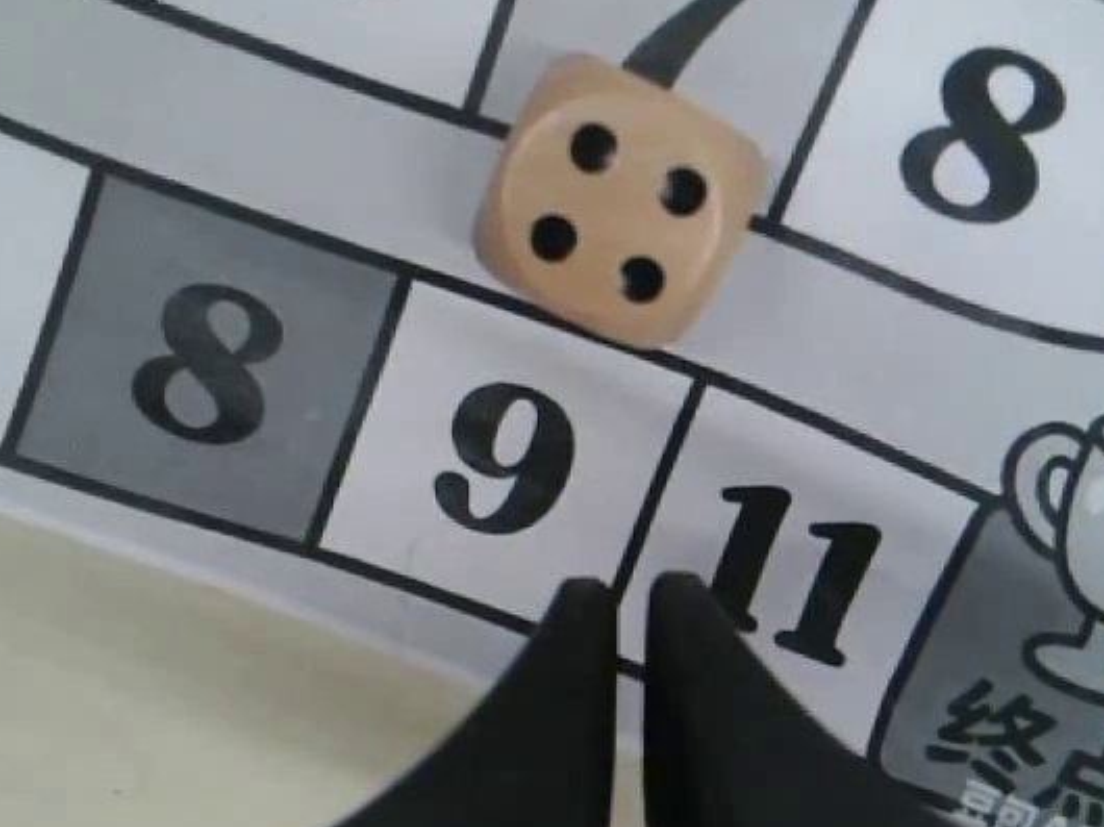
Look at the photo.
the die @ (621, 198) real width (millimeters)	29
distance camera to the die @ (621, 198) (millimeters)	120
